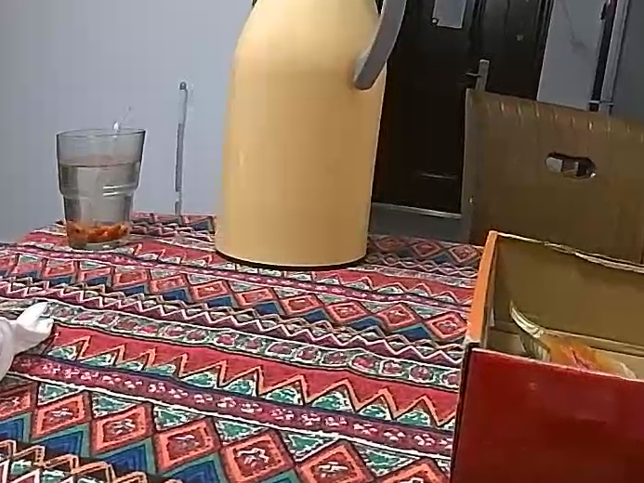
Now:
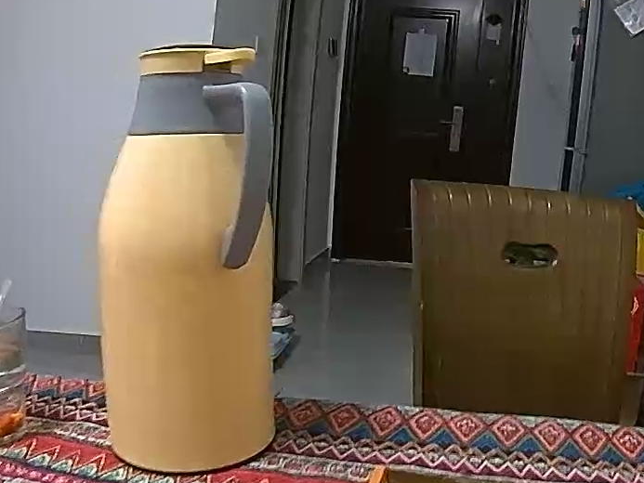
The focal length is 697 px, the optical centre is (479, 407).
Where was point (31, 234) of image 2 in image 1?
hidden
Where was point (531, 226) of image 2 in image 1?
[575, 140]
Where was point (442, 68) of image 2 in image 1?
[471, 21]
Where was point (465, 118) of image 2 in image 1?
[490, 71]
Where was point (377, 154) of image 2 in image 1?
[402, 101]
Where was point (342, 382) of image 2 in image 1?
hidden
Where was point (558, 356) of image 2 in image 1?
hidden
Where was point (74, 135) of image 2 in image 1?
[113, 59]
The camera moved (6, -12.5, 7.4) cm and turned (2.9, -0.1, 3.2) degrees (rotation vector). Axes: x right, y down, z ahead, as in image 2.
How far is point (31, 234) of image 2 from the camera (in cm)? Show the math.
Same point in image 1: hidden, so can't triangulate
Estimated depth: about 243.9 cm
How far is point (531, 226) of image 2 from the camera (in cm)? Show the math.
Same point in image 1: (575, 140)
Lens distortion: too large to triangulate
Estimated depth: about 110.8 cm
